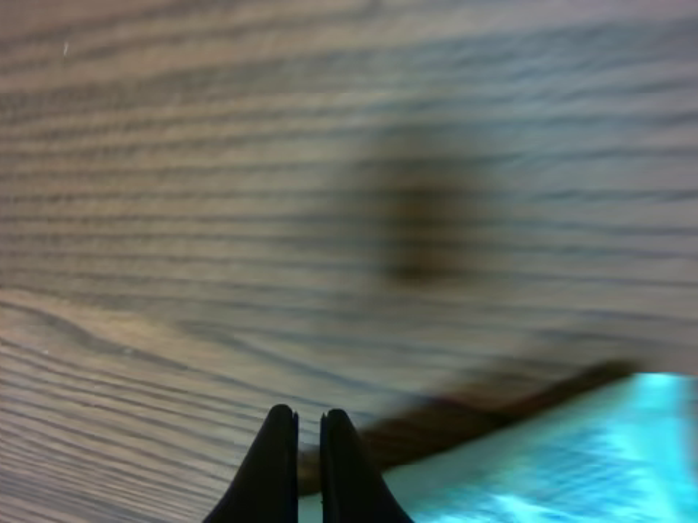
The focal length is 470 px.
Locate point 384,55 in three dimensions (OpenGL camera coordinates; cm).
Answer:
(1.0, 5.7, -13.1)

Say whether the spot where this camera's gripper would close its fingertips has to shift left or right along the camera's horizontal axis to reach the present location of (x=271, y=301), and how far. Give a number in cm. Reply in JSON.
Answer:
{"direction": "left", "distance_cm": 1.9}

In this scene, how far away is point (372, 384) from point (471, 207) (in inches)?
2.35

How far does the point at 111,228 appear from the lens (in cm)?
15.2

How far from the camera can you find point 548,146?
0.127m

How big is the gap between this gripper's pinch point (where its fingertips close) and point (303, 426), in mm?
58

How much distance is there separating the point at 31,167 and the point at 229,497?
0.481 ft

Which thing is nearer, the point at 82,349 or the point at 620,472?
the point at 620,472

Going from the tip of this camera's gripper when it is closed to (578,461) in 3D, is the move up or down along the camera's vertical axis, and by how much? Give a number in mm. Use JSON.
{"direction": "down", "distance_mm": 18}

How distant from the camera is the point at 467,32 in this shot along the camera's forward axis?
0.126m

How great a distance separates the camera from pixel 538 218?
129 mm

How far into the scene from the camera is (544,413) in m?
0.136

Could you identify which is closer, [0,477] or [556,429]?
[556,429]

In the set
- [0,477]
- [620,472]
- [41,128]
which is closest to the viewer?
[620,472]

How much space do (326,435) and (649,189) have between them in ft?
0.341

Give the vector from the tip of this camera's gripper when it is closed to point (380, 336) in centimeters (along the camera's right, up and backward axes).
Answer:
(1.5, 1.2, -4.6)

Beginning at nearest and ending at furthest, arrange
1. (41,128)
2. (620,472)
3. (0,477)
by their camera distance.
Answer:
(620,472), (41,128), (0,477)

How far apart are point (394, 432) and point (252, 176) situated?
89 mm

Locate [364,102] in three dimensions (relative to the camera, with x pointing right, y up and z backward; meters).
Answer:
(0.004, 0.045, -0.133)

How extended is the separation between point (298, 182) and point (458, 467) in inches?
3.72

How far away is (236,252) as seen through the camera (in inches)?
5.73

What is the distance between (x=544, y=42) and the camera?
124 millimetres

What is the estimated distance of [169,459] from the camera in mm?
160

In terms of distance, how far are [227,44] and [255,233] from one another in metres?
0.057

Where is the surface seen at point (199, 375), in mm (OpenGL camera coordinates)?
(-49, -38, -153)

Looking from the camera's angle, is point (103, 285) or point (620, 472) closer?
point (620, 472)

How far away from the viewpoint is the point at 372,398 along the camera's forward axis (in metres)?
0.144
